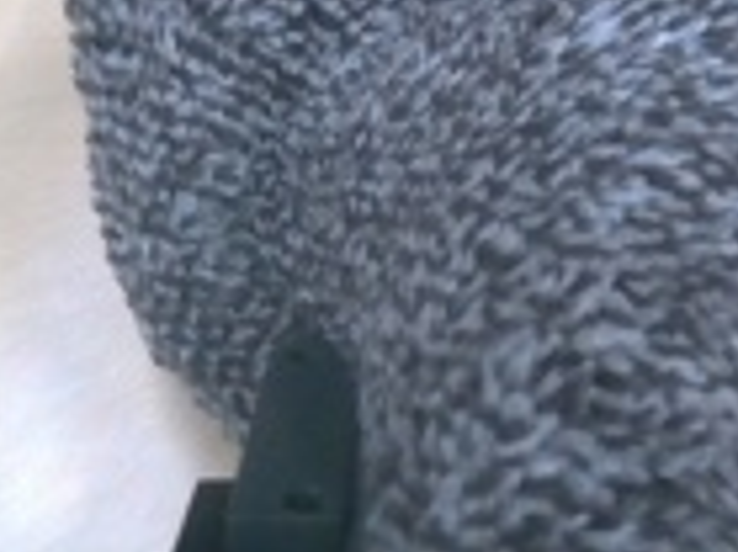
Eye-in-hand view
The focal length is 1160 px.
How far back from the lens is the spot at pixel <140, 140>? 96mm
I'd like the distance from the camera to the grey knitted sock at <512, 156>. 77mm
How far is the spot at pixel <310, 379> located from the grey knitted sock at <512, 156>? 22mm
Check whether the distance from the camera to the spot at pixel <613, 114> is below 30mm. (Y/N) N
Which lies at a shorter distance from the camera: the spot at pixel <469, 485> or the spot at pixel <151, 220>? the spot at pixel <469, 485>
